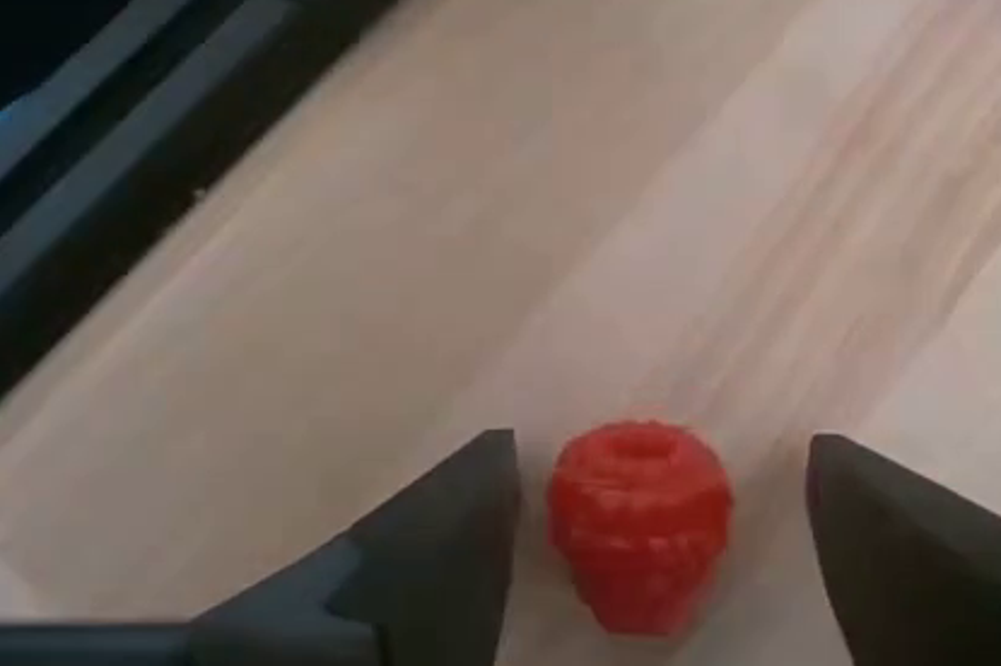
the bright red raspberry width estimate: 2.3 cm
the bright red raspberry depth estimate: 9.5 cm
